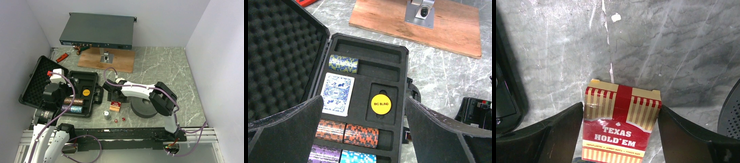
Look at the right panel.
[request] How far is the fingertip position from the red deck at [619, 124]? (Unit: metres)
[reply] 0.017 metres
